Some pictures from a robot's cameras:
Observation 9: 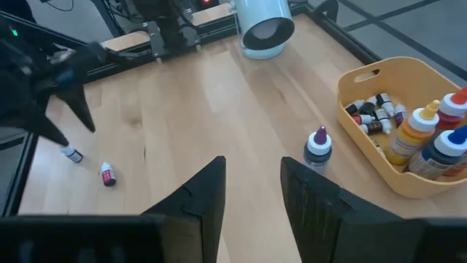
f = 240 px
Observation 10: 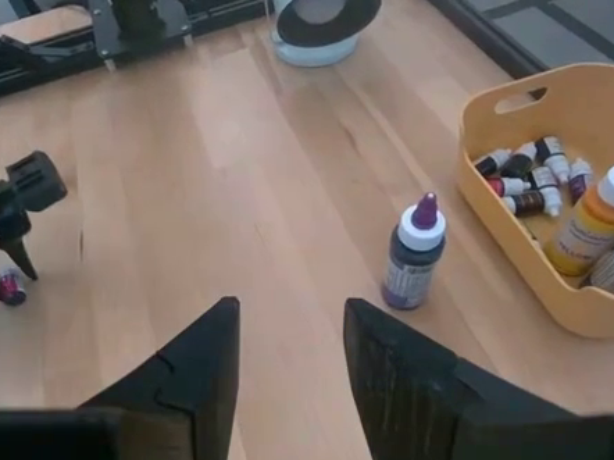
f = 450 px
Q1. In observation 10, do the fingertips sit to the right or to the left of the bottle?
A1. left

